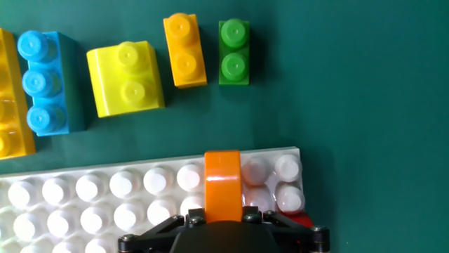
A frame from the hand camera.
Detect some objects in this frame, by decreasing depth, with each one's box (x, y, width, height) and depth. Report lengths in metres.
1. yellow toy block: [0, 29, 36, 131], 0.315 m
2. white studded baseplate: [0, 148, 304, 105], 0.309 m
3. green toy block: [219, 19, 31, 66], 0.300 m
4. yellow toy block: [87, 41, 78, 77], 0.297 m
5. blue toy block: [18, 31, 67, 105], 0.285 m
6. yellow toy block: [163, 13, 44, 76], 0.280 m

